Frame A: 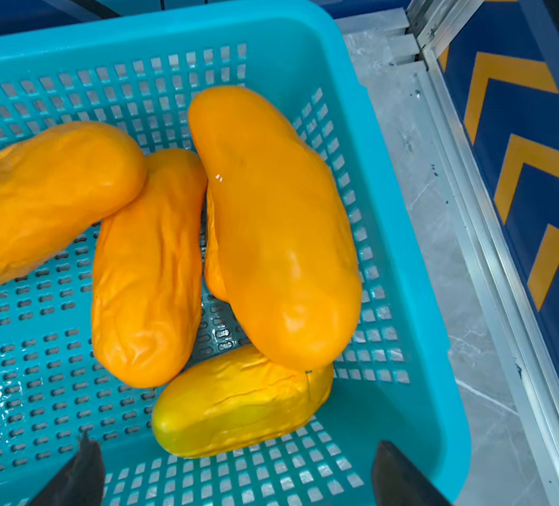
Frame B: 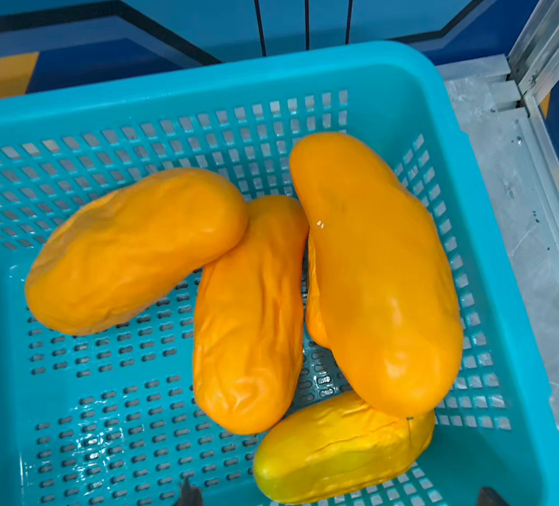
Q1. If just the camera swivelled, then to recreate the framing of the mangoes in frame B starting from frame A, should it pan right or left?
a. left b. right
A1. a. left

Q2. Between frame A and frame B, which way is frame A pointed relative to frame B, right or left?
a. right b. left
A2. a. right

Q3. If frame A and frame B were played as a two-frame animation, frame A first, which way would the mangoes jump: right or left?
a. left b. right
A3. b. right

